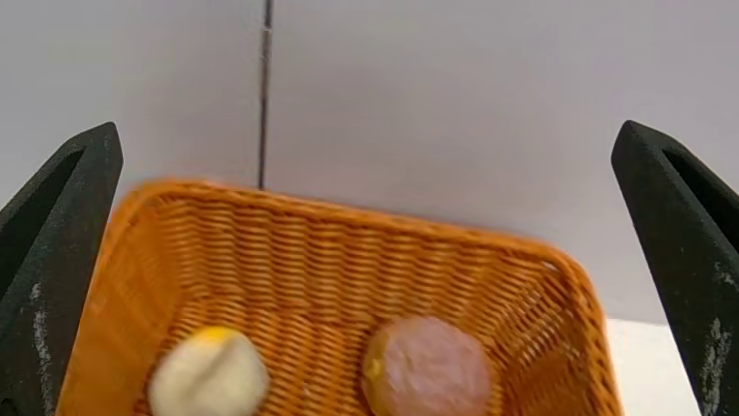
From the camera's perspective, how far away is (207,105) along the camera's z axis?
0.382 meters

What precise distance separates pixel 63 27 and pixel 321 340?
9.94 inches

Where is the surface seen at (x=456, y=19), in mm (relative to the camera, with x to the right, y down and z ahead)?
(45, -99, 343)

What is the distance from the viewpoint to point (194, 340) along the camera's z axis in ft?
1.253

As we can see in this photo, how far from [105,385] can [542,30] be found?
0.309 m

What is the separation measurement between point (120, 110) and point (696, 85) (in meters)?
0.332

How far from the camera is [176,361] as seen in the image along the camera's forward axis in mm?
371

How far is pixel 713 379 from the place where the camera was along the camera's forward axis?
9.8cm

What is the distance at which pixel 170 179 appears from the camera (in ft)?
1.373

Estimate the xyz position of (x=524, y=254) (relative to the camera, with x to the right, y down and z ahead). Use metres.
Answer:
(0.095, 0.028, 0.418)

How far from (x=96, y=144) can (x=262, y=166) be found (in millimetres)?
306

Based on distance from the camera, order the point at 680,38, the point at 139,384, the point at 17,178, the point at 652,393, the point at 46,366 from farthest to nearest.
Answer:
the point at 652,393
the point at 17,178
the point at 139,384
the point at 680,38
the point at 46,366

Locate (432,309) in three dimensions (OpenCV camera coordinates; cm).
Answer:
(4.0, 6.6, 43.9)

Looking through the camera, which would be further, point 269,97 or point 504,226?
point 504,226

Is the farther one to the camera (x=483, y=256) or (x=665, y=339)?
(x=665, y=339)

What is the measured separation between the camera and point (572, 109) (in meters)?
0.381

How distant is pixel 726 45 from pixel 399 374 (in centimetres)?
24.6

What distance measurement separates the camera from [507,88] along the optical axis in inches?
14.63

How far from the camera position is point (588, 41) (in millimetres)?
351

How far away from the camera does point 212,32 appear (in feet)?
1.147

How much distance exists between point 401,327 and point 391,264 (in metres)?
0.052

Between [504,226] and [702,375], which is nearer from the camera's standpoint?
[702,375]

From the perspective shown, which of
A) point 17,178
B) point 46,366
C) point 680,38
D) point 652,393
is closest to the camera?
point 46,366
